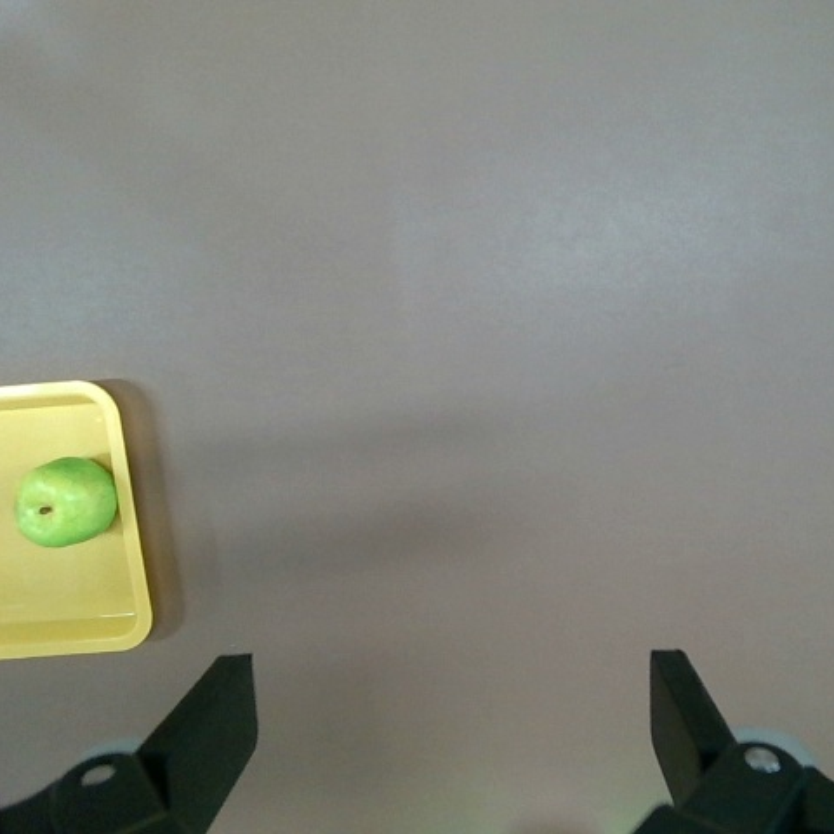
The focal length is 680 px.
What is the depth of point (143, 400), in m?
0.641
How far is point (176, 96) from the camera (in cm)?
59.7
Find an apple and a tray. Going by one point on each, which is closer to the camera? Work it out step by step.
Apple: pixel (68, 501), depth ~ 58.3 cm
Tray: pixel (25, 608), depth ~ 67.2 cm
Comparison: 58.3 < 67.2
Answer: apple
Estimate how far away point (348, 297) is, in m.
0.621
